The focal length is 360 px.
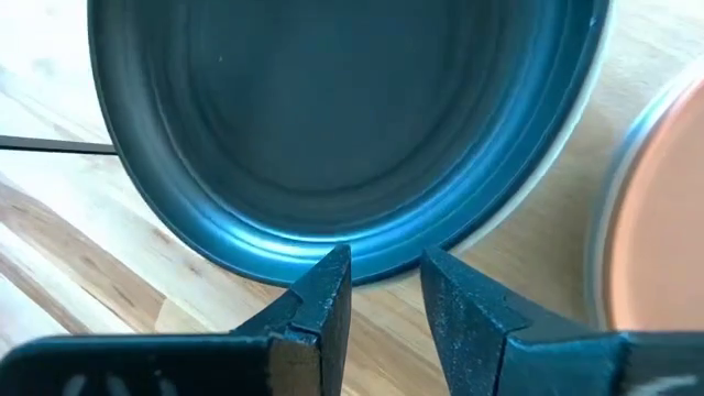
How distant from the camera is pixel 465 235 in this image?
0.380 feet

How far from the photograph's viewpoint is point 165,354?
3.4 cm

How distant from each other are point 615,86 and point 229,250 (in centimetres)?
17.4

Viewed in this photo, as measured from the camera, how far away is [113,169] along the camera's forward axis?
0.288 metres

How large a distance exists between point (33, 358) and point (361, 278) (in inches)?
3.99

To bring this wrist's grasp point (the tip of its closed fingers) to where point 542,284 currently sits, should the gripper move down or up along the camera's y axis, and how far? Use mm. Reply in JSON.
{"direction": "down", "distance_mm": 20}

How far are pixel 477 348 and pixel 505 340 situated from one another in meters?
0.012

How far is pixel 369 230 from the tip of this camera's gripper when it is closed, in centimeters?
3.8

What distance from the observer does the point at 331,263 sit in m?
0.088

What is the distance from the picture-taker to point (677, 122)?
0.369 ft

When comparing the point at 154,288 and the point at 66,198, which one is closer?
the point at 154,288

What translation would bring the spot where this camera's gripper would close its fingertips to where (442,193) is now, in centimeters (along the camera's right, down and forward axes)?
(2.1, -2.1, 2.6)

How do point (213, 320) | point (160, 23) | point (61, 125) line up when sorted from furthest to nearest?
point (61, 125), point (213, 320), point (160, 23)

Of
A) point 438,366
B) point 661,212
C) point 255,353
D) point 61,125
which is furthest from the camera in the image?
point 61,125

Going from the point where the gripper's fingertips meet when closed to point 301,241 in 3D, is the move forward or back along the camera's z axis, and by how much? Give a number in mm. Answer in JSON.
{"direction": "forward", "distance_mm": 45}

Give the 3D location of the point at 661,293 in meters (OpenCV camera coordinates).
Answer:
(0.113, 0.035, 0.131)

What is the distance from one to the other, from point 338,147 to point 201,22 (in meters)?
0.094

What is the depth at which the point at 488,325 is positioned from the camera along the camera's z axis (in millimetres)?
66

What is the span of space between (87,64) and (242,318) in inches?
9.64

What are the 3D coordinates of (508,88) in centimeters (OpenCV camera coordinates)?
(5.4, -4.0, 12.9)

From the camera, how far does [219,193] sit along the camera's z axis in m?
0.168

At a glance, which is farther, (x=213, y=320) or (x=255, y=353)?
(x=213, y=320)

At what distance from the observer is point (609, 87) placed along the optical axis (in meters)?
0.144

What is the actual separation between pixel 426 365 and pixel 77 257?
301 millimetres

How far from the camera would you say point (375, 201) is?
6.06 inches

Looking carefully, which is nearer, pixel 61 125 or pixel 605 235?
pixel 605 235

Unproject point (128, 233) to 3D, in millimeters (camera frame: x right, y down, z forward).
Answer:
(-187, 28, 286)
